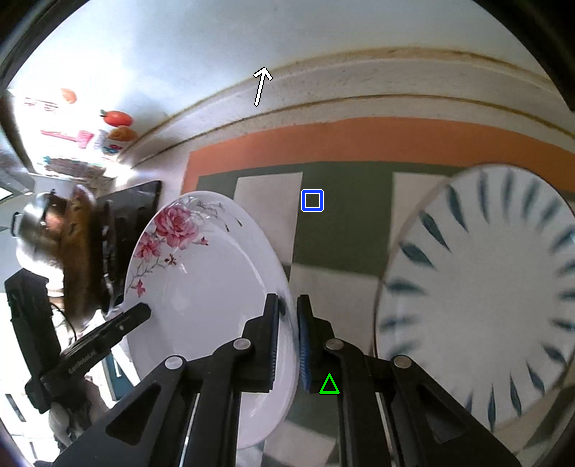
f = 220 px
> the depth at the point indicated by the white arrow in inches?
Close to 6.1 inches.
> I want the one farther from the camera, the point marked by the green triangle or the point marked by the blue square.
The point marked by the blue square is deeper.
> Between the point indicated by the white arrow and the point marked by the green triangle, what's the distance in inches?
Estimated: 8.8 inches.
